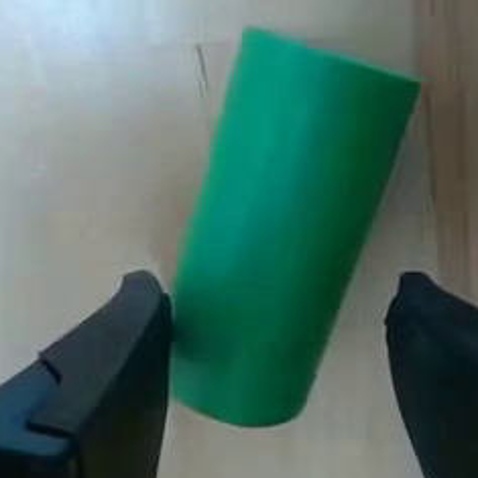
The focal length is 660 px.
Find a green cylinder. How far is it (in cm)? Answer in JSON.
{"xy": [287, 224], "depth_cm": 9.9}
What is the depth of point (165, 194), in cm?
12.7
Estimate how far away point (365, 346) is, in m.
0.13
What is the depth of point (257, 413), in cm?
10.7
